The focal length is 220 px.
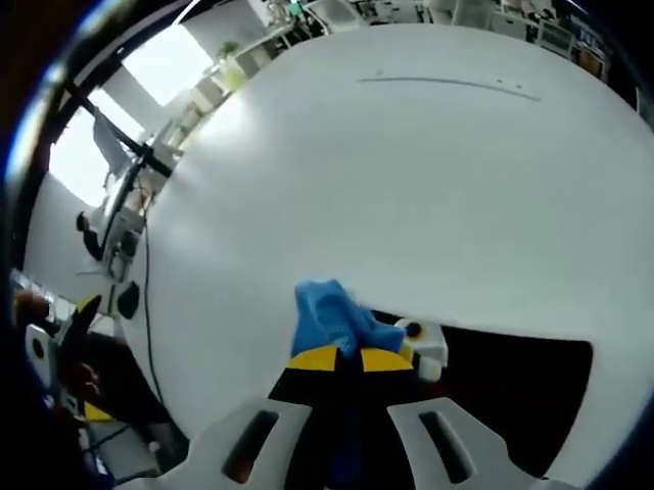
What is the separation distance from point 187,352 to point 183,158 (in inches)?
19.10

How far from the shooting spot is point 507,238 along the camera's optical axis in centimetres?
12.7

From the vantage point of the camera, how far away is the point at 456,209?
150mm

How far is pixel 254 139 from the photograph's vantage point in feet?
0.959

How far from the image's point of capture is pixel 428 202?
159mm

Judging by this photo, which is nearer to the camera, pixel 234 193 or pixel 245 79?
pixel 234 193

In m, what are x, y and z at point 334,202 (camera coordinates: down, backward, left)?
(-0.043, -0.189, 0.003)

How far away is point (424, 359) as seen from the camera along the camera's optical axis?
113 millimetres

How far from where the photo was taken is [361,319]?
112mm

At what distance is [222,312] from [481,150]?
0.993 feet

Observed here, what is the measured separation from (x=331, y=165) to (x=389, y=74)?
226mm

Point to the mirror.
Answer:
(510, 393)

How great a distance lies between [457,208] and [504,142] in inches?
4.38

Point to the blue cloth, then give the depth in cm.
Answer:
(332, 320), 11.2 cm

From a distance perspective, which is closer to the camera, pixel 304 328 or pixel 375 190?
pixel 304 328

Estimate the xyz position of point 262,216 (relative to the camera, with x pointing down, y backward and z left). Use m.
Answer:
(-0.035, -0.215, 0.080)

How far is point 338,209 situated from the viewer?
18.5 centimetres

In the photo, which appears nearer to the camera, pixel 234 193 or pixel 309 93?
pixel 234 193

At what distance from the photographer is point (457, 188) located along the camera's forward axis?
0.155m
